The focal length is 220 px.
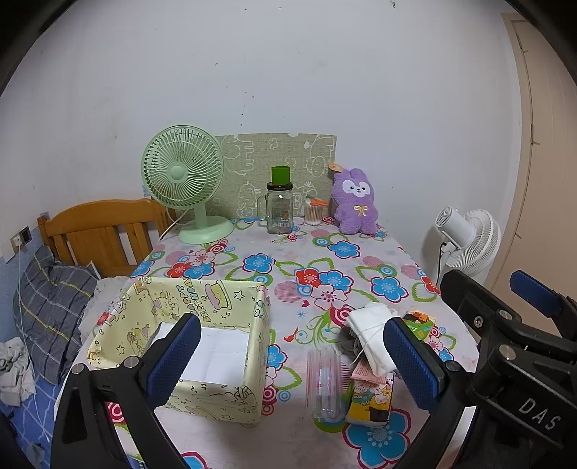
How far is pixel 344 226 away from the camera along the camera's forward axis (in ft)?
2.088

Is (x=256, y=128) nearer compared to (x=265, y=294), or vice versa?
(x=265, y=294)

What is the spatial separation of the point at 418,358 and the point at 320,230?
60.5 cm

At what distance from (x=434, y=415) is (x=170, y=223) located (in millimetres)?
822

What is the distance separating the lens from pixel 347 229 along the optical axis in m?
0.634

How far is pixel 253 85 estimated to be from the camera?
538mm

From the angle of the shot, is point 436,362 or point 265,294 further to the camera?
point 265,294

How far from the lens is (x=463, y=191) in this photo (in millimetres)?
743

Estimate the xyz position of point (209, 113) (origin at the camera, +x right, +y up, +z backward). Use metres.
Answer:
(-0.257, 0.441, -0.570)

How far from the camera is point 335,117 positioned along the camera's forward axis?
607mm

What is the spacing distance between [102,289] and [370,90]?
110.0 cm

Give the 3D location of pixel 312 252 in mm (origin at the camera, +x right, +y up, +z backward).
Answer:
(54, -1, -545)

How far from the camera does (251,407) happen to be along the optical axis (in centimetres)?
16.6

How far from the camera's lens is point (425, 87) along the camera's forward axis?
53.1 cm

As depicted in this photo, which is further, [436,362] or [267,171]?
[267,171]

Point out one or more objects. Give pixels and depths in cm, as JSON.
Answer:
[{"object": "purple plush bunny", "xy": [355, 202], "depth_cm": 62.4}, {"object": "counter", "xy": [324, 264], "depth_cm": 49.8}, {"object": "yellow fabric box", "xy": [256, 337], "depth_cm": 20.6}]

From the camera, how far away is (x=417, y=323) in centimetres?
30.0

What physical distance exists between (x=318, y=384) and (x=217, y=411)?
0.134m
